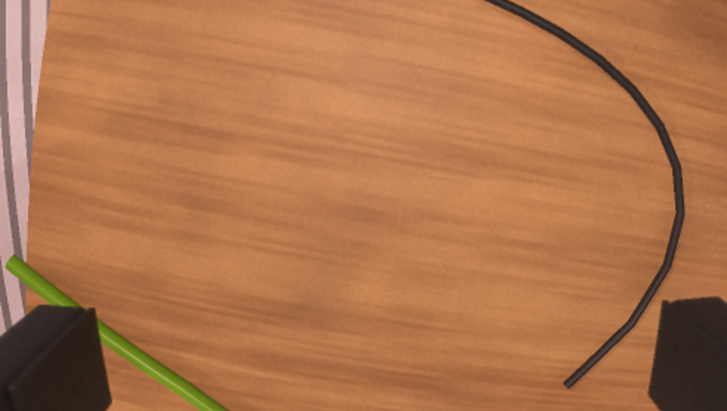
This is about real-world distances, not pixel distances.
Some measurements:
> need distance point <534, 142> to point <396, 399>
My estimate is 0.100 m.
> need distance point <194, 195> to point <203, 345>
My estimate is 0.052 m.
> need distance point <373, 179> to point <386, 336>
My estimate is 0.053 m.
